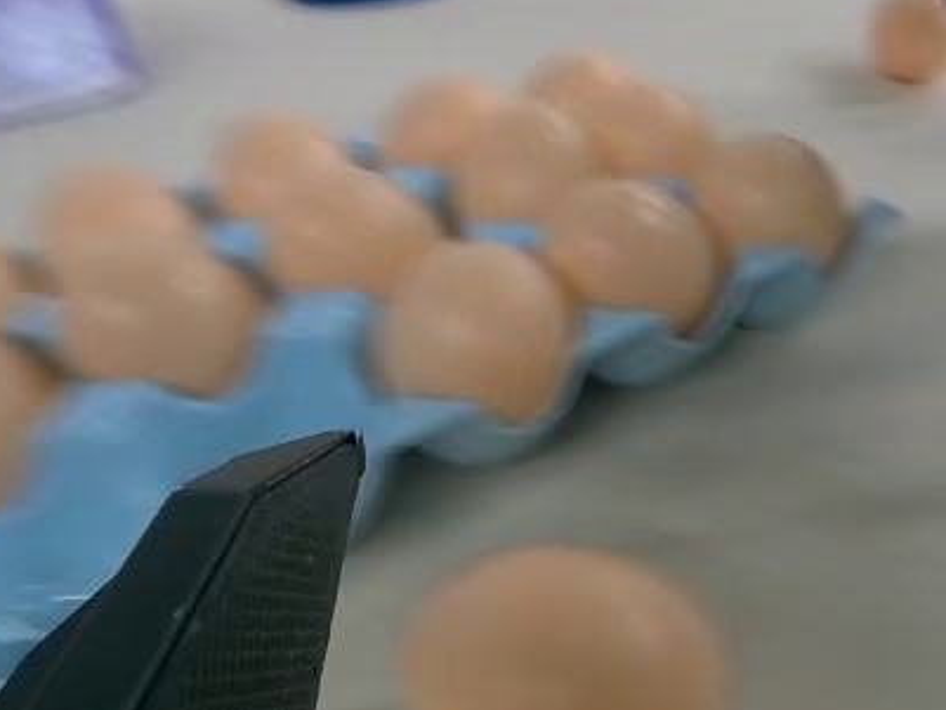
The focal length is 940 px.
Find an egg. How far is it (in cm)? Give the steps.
Position in the image: (477, 329)
Endpoints: (392, 303), (574, 353)
Span in pixels = sqrt((574 - 392)^2 + (353 - 303)^2) = 189 px
Actual span ≈ 4.2 cm
Distance = focal length * actual span / span in pixels = 940 * 4.2 / 189 = 20.9 cm
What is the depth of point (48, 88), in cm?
45.6
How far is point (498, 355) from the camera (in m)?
0.20
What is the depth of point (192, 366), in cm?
20.2
